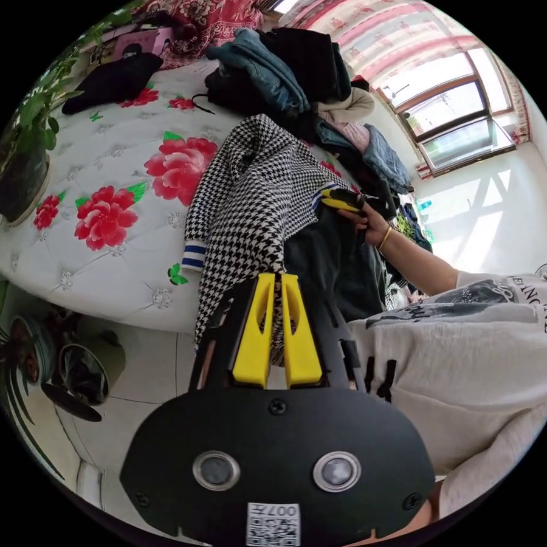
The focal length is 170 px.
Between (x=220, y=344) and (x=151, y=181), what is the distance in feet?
1.112

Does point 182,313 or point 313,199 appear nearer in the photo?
point 182,313

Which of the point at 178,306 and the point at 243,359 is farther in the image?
the point at 178,306

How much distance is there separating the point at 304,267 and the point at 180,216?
0.258 m

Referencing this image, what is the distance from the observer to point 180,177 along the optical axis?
27.8 centimetres

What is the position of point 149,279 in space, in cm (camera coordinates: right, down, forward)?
(-19.4, 0.9, 22.7)

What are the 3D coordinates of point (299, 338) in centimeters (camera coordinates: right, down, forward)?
(1.2, 3.0, 7.5)

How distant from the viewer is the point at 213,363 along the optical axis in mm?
64

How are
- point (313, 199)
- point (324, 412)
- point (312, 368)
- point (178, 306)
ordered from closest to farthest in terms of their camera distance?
point (324, 412)
point (312, 368)
point (178, 306)
point (313, 199)

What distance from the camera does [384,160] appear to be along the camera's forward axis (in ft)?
1.821

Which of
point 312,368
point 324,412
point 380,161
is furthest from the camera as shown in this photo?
point 380,161

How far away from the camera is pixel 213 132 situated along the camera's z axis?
0.329 m

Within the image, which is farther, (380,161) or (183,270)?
(380,161)

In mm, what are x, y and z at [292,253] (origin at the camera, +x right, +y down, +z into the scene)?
(37, -40, 342)

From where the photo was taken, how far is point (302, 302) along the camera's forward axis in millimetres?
95

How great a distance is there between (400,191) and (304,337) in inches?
35.48

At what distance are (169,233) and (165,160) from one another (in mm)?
167

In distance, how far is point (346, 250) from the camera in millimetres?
403

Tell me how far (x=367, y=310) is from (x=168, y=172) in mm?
561

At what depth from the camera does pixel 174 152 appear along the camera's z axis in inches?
10.77

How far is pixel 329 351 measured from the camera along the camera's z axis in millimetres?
68

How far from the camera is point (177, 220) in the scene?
0.266m

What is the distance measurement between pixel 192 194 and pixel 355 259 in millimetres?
404
